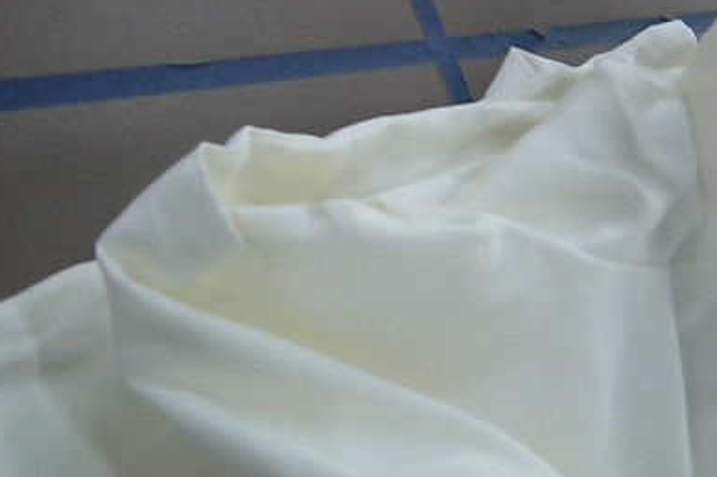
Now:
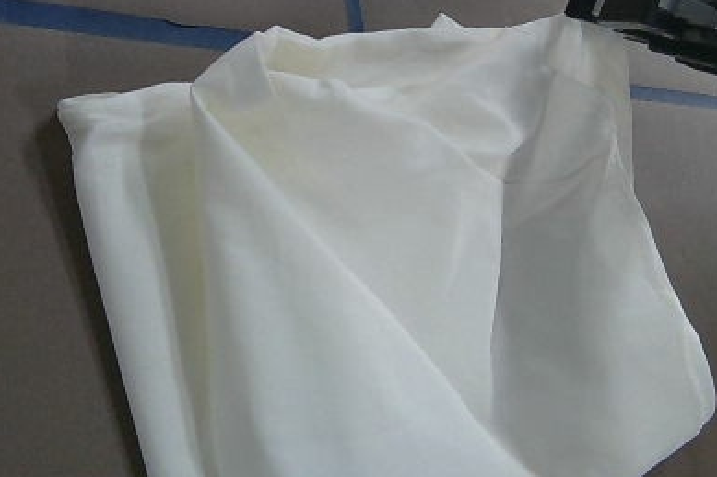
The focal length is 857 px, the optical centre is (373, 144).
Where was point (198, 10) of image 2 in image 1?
[211, 42]
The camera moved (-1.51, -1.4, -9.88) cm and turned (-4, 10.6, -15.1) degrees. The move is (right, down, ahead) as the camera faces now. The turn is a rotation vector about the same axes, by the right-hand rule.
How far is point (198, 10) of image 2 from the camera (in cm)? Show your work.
Match in image 1: (211, 42)
Lens distortion: small
Corrected for the turn = (211, 42) rotated by (4, -10.6, 15.1) degrees = (81, -89)
Disparity in x = 81 − 198 = -117 px
Pixels from centre = 81 − 373 = -292 px
Depth = (focal length × move right − pixels from centre × move ahead) ÷ disparity = (857 × (-1.51) − (-292) × (-9.88)) ÷ (-117) = (-1294.07 − 2884.96) ÷ (-117) = -4179.03 ÷ (-117) = 35.7 cm
